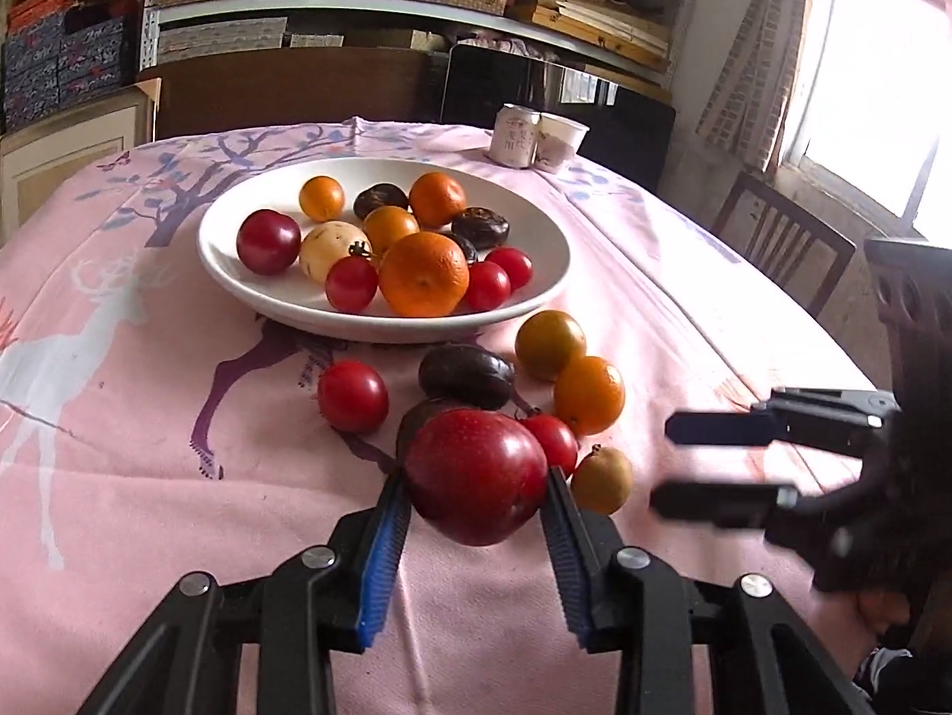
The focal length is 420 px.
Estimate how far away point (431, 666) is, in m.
0.110
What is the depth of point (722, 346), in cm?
29.4
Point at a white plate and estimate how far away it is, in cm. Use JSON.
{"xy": [539, 235], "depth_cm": 30.7}
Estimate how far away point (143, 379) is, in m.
0.164
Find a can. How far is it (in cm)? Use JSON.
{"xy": [512, 149], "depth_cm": 53.6}
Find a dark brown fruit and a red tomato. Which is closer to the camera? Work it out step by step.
Dark brown fruit: pixel (383, 195), depth ≈ 30.3 cm
Red tomato: pixel (352, 396), depth ≈ 16.1 cm
Compare the depths: 16.1 < 30.3
Closer to the camera: red tomato
